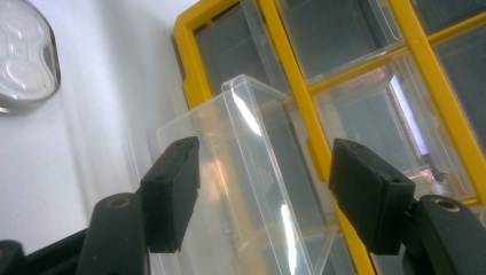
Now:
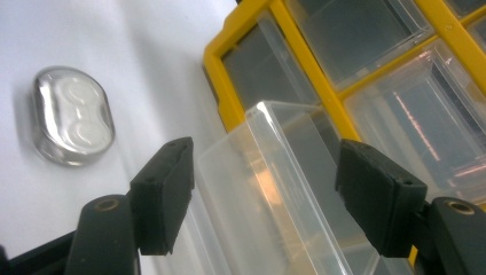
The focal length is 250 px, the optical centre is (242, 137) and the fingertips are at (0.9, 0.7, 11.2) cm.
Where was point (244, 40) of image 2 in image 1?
[221, 18]
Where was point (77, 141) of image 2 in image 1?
[6, 81]
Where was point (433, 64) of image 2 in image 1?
[400, 74]
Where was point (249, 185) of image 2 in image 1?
[208, 168]
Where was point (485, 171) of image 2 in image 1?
[421, 179]
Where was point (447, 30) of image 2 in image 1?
[416, 44]
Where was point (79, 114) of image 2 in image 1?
[13, 48]
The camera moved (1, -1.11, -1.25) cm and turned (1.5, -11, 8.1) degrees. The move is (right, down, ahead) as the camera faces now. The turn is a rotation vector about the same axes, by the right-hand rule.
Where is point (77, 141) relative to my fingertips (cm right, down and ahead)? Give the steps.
In image 1: (6, 81)
Lens distortion: small
With the camera's turn undone = (6, 81) rotated by (-1.5, 11, -8.1) degrees = (80, 121)
Disparity in y = 121 - 141 = -20 px
Pixels from centre = 121 - 137 = -16 px
Depth = (focal length * move down - pixels from centre * move ahead) / disparity = (250 * (-1.11) - (-16) * (-1.25)) / (-20) = (-277.5 - 20) / (-20) = -297.5 / (-20) = 14.9 cm
Right of the camera = (x - centre x) * depth / focal length = (77 - 242) * 14.9 / 250 = -9.8 cm
Down from the camera = (y - centre y) * depth / focal length = (141 - 137) * 14.9 / 250 = 0.2 cm
From the fingertips = (right, down, depth) - fingertips = (-9.8, 0.2, 14.9) - (0.9, 0.7, 11.2) = (-10.7, -0.5, 3.7) cm
Between the fingers? no
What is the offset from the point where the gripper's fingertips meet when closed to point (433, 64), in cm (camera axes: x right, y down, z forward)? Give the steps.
In image 1: (400, 74)
Lens distortion: small
With the camera's turn undone = (400, 74) rotated by (-1.5, 11, -8.1) degrees = (463, 43)
Disparity in x = 463 - 433 = 30 px
Pixels from centre = 463 - 242 = 221 px
Depth = (focal length * move right - pixels from centre * move ahead) / disparity = (250 * 1 - 221 * (-1.25)) / 30 = (250 - (-276.25)) / 30 = 526.25 / 30 = 17.5 cm
Right of the camera: about 13.5 cm
Down from the camera: about -5.2 cm
From the fingertips = (right, down, depth) - fingertips = (13.5, -5.2, 17.5) - (0.9, 0.7, 11.2) = (12.6, -5.9, 6.3) cm
Between the fingers? no
